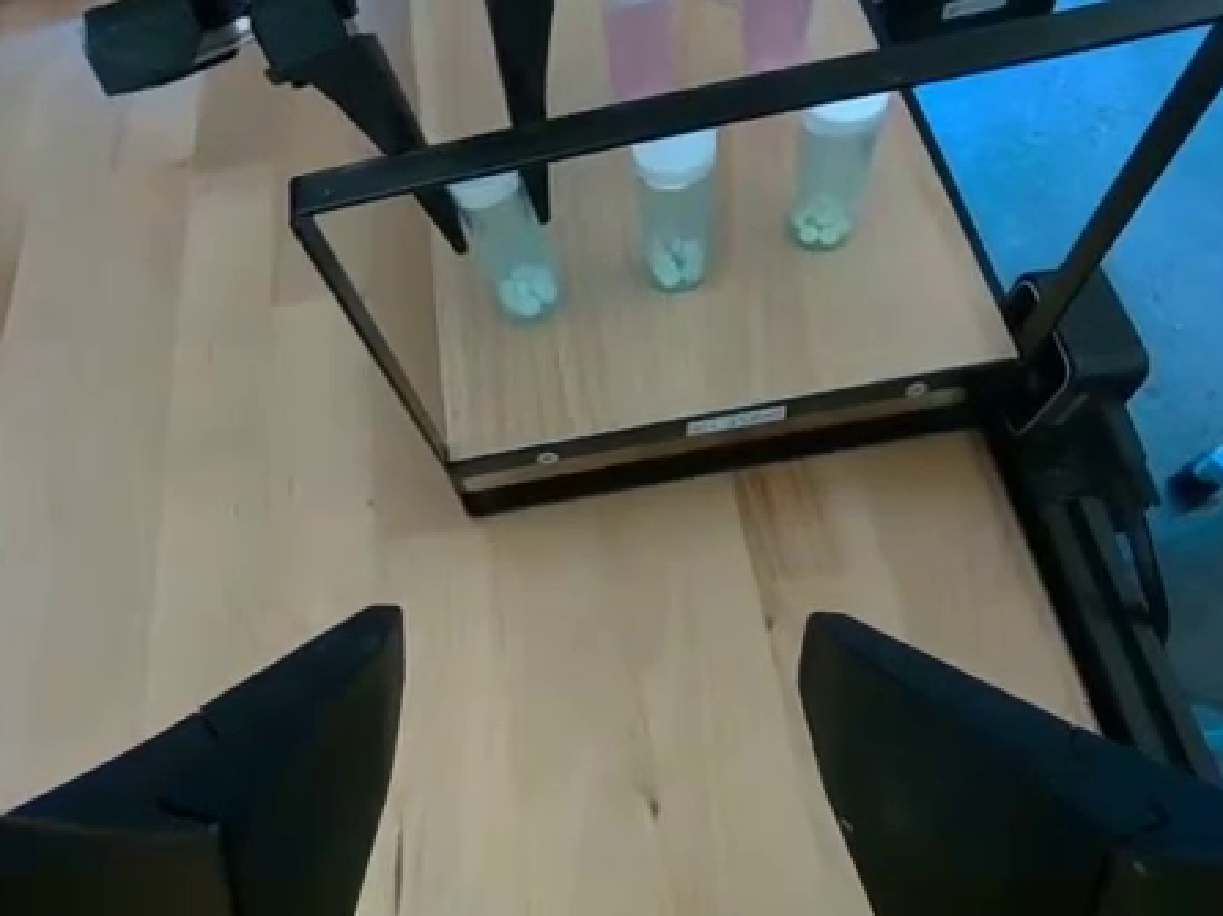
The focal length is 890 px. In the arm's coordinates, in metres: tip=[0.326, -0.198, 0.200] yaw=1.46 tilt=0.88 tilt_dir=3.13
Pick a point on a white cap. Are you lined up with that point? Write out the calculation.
White cap: pixel (667, 165)
Going straight down, the gripper lands at: (642, 875)
Gap right in the image ~ 0.023 m
Gap up in the image ~ 0.191 m
Image right, in the arm's axes = (cos(yaw), sin(yaw)) = (cos(1.46), sin(1.46)) = (0.111, 0.994)
Image up, in the arm's axes = (-sin(yaw), cos(yaw)) = (-0.994, 0.111)
Move = gap right * image right + gap up * image up = 0.023 * (0.111, 0.994) + 0.191 * (-0.994, 0.111) = (-0.187, 0.044) m
Goal = tip + move = (0.326, -0.198) + (-0.187, 0.044) = (0.139, -0.154) m
Length of the move = sqrt((-0.187)**2 + 0.044**2) = 0.192 m
Lined up (within 0.02 m)? 0.192 >= 0.02, so no
